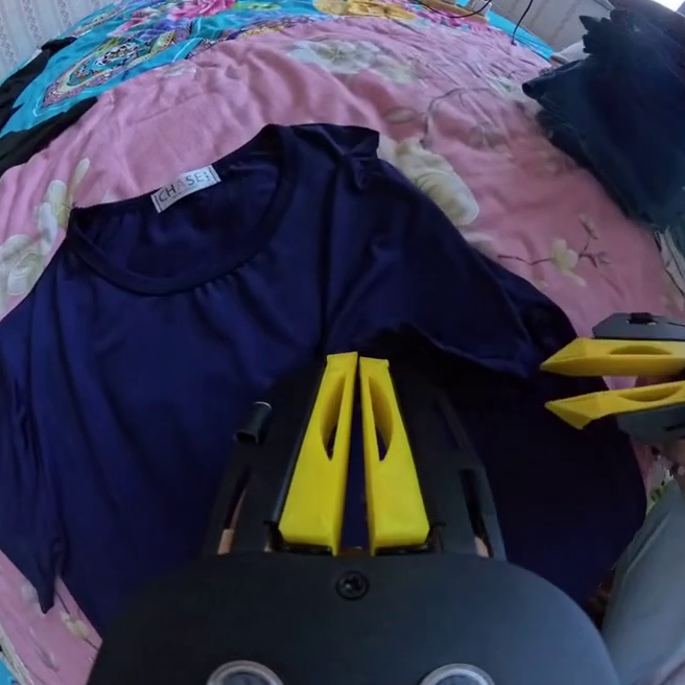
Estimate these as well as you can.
How far off is the point at column 262, row 143 from whoever took this picture?
[1] 33.4 centimeters [2] 21.0 centimeters [3] 53.3 centimeters
Answer: [2] 21.0 centimeters
I'd like the distance from the camera to the point at column 103, row 365.
[1] 16.1 centimeters [2] 10.7 centimeters [3] 7.1 centimeters
Answer: [1] 16.1 centimeters
Camera distance of the point at column 603, row 256?
[1] 23.5 centimeters [2] 38.4 centimeters
Answer: [1] 23.5 centimeters
which is deeper the point at column 222, row 363 or the point at column 194, row 130
[1] the point at column 194, row 130 [2] the point at column 222, row 363
Answer: [1] the point at column 194, row 130
From this vantage point, how far off is the point at column 193, row 159?
[1] 2.6 centimeters [2] 5.1 centimeters [3] 20.5 centimeters [4] 10.3 centimeters
Answer: [3] 20.5 centimeters
